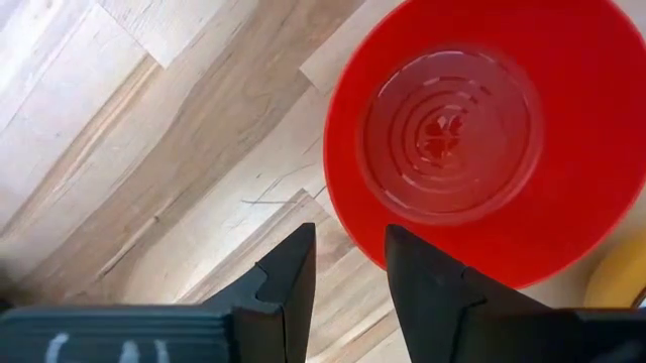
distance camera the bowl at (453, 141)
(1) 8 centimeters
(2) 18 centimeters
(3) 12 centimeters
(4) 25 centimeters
2
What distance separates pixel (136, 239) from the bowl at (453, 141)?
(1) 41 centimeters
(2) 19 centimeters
2
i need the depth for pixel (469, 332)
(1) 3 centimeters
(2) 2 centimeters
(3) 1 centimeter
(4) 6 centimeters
4
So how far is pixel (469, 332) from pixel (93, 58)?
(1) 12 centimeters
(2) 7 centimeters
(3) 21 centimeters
3
